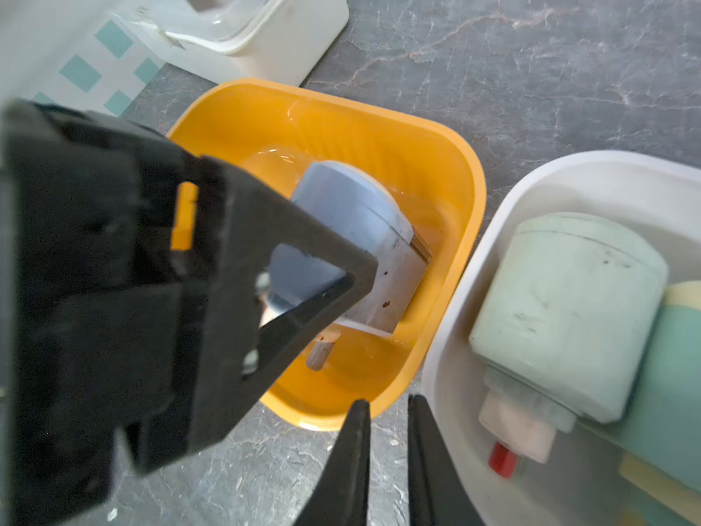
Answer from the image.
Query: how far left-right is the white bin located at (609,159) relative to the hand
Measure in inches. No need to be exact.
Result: Right 4 in.
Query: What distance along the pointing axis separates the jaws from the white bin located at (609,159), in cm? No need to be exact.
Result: 9 cm.
